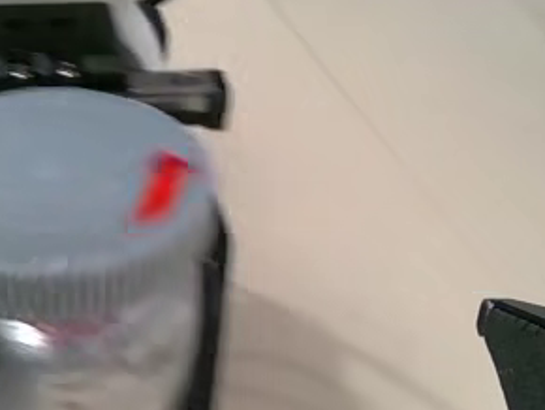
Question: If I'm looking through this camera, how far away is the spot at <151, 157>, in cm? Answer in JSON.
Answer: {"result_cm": 11.5}

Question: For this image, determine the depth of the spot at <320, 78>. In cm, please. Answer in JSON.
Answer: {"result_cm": 59.9}

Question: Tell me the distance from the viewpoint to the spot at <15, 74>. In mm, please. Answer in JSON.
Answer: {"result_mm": 160}

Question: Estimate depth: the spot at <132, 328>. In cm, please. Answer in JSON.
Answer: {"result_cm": 10.7}

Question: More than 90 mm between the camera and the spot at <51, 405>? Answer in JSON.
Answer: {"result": true}

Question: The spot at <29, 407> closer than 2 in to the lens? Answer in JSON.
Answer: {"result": false}

